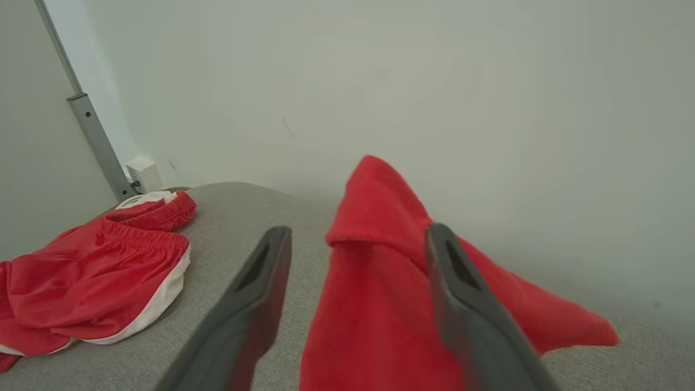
Comparing the surface at (122,99) and the surface at (39,350), the smaller distance from the camera belongs to the surface at (39,350).
The distance separating the surface at (39,350) and the surface at (35,278) is roughly 7.5 centimetres.
The distance from the camera to the surface at (260,149) exceeds that to the surface at (383,5) by 26.5 centimetres.
From the lens, the surface at (311,230) is about 43.4 centimetres away.
The surface at (35,278) has a depth from the camera of 35.9 centimetres.
The camera is separated from the surface at (692,60) by 28.7 centimetres.
The segment joining the surface at (260,149) and the surface at (122,99) has a length of 49.7 centimetres.
